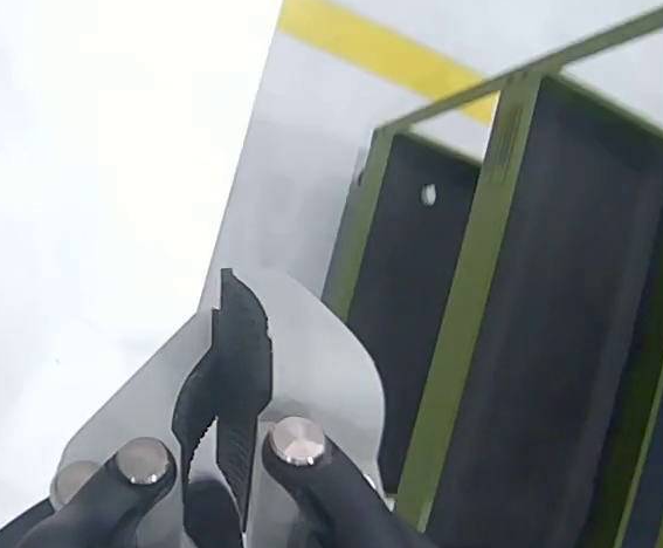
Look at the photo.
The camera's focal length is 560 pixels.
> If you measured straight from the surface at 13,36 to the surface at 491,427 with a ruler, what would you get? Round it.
That's roughly 0.68m.
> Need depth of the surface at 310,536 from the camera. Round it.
Its depth is about 0.08m.
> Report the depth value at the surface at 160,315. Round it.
0.40m or so.
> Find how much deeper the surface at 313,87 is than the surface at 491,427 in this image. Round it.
Close to 0.39m.
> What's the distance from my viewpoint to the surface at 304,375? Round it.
That's 0.10m.
